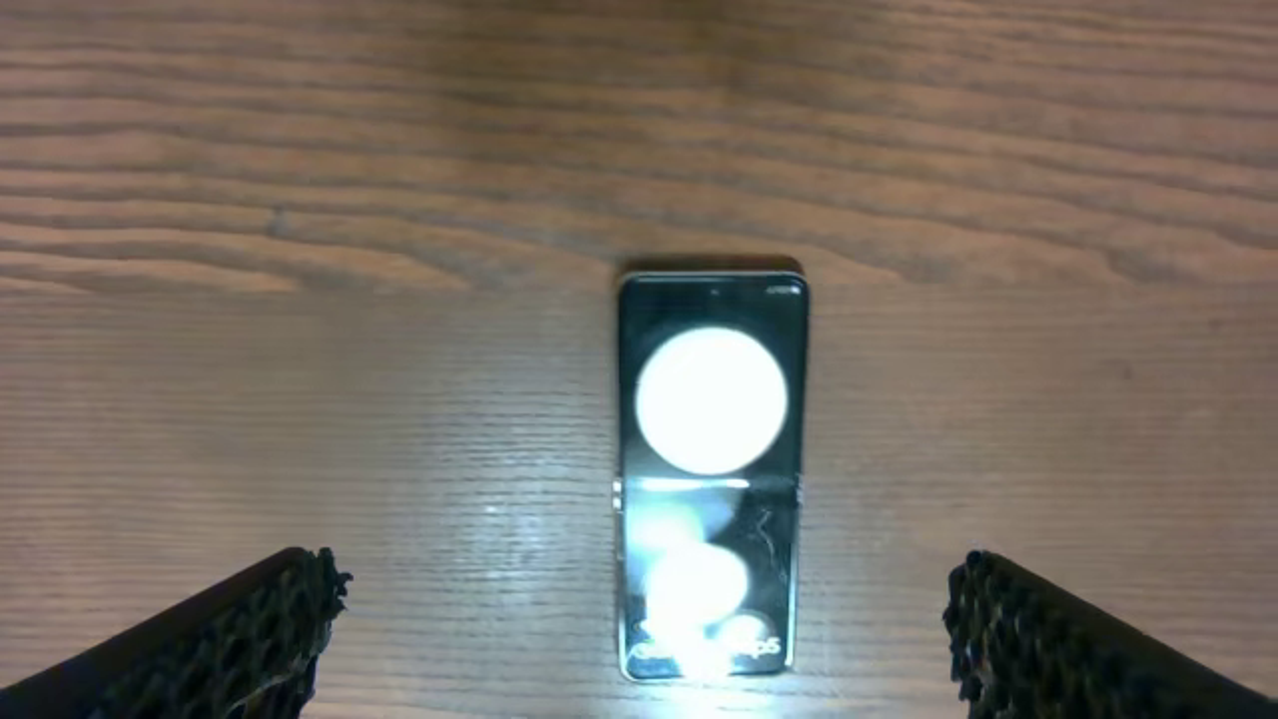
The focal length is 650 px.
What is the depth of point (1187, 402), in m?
0.256
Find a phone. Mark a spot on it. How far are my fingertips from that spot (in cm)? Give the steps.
Where the fingertips would meet: pixel (636, 590), depth ≈ 9.5 cm
Phone: pixel (713, 470), depth ≈ 24.3 cm
Forward = object depth − fingertip depth = 24.3 − 9.5 = 14.8 cm
Right of the fingertips ≈ 2.7 cm
Down from the fingertips ≈ 0.7 cm
Straight-line distance = √(forward² + right² + down²) = √(14.8² + 2.7² + 0.7²) = 15.1 cm
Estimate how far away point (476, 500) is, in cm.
24.8
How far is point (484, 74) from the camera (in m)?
0.220
